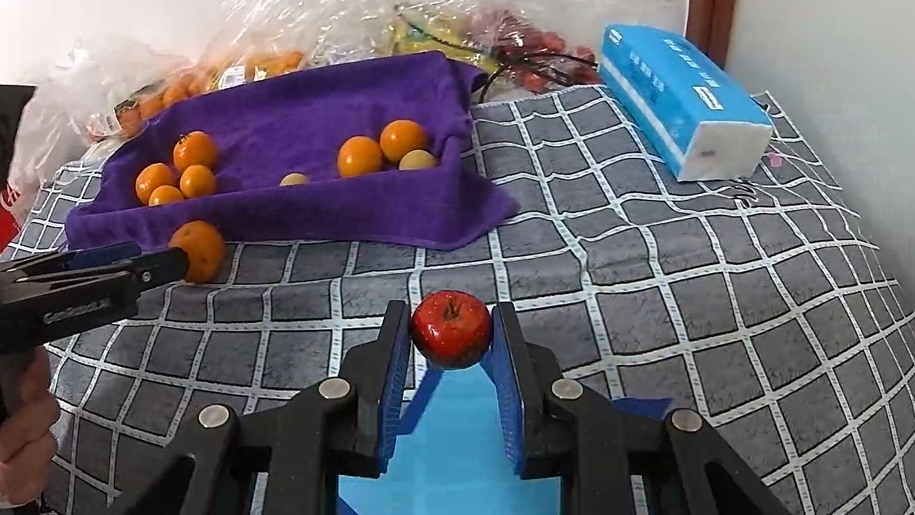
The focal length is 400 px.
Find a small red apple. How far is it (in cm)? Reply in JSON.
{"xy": [451, 328], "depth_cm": 10.3}
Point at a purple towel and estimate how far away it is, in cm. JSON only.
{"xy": [279, 127], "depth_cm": 36.7}
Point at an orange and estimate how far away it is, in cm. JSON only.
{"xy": [200, 241], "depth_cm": 21.8}
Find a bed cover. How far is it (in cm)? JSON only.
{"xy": [749, 305], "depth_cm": 16.9}
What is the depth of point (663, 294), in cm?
17.8
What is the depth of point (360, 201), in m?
0.236
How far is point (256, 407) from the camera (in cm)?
16.1
